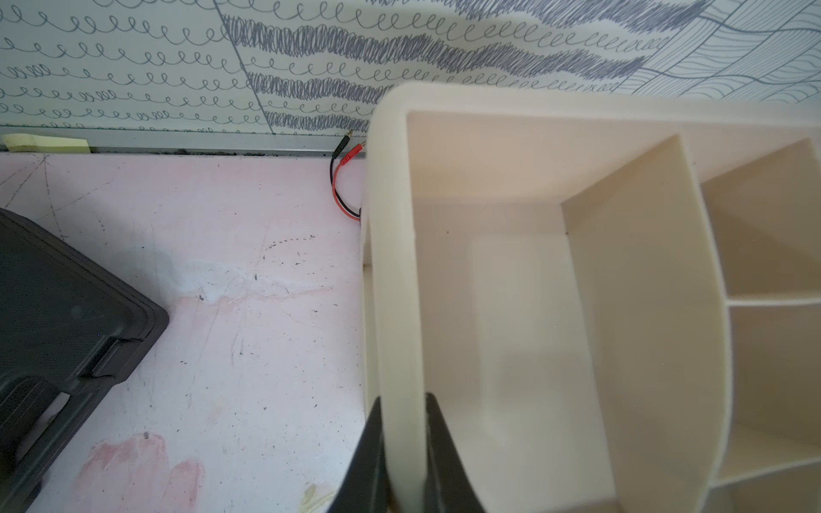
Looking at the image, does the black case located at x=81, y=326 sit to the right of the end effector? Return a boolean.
False
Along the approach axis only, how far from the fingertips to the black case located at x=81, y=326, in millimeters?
About 120 mm
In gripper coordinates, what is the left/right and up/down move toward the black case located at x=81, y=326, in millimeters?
Left: 262 mm, down: 69 mm
